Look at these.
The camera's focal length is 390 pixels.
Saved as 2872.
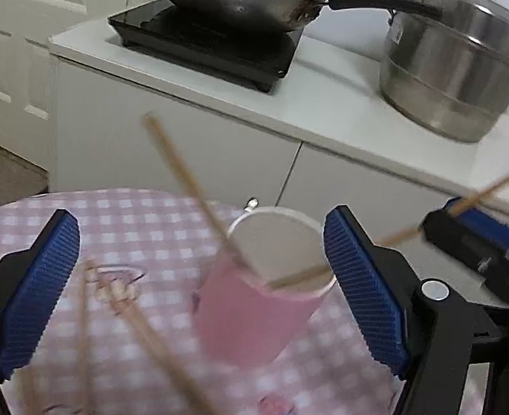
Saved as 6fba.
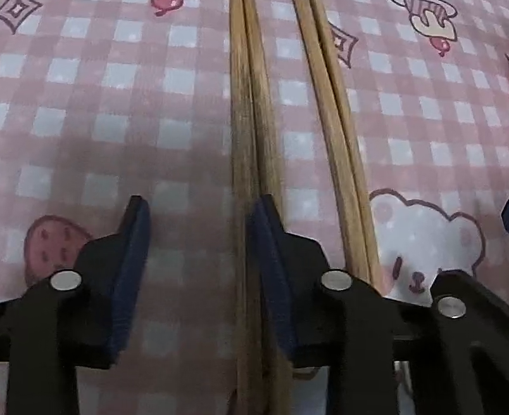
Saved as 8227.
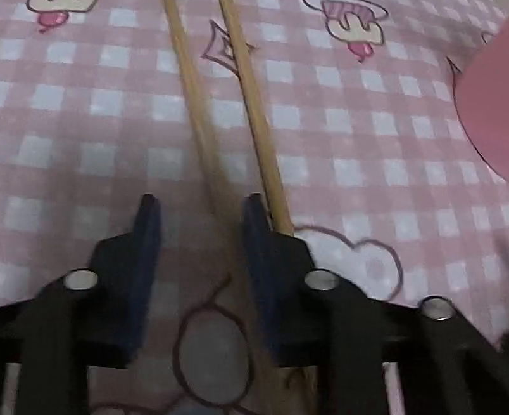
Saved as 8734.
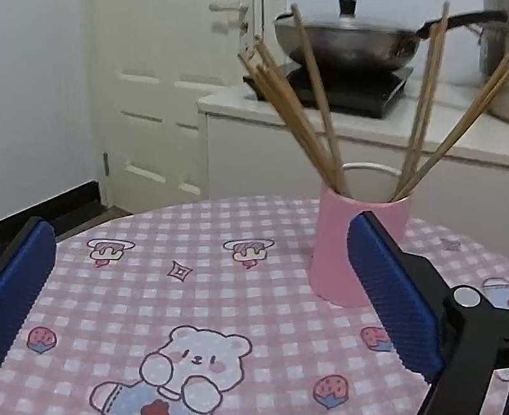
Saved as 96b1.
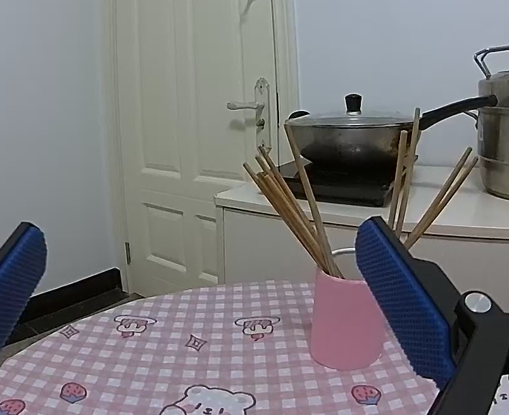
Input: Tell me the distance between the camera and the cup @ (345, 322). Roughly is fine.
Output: About 368 mm.
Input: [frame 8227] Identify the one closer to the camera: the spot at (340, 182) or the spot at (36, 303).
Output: The spot at (36, 303).
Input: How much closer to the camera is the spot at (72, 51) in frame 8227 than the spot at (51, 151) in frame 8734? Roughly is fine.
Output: 1439 mm.
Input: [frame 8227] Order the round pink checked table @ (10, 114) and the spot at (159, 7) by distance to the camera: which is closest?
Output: The round pink checked table @ (10, 114).
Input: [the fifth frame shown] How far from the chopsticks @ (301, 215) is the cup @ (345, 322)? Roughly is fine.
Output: About 118 mm.
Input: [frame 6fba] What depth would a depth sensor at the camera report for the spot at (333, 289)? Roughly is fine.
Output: About 85 mm.
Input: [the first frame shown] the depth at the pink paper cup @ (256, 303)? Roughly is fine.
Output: About 241 mm.
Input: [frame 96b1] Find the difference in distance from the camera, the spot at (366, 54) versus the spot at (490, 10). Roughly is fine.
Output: About 230 mm.
